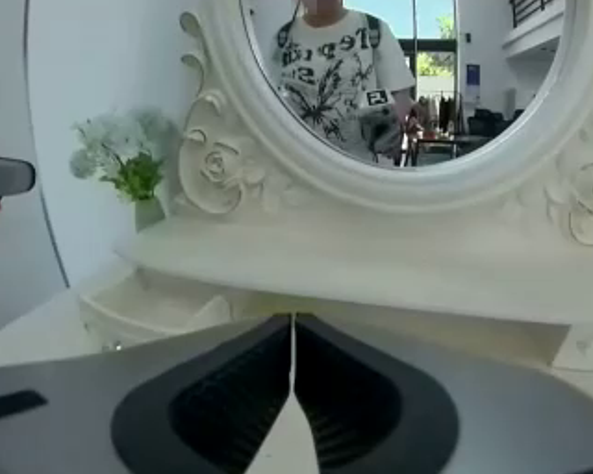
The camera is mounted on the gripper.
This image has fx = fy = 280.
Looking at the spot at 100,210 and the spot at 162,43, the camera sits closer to the spot at 162,43.
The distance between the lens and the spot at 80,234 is 67.9 cm.
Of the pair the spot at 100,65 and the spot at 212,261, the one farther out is the spot at 100,65.
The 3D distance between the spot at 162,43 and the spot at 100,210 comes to 43.1 cm.
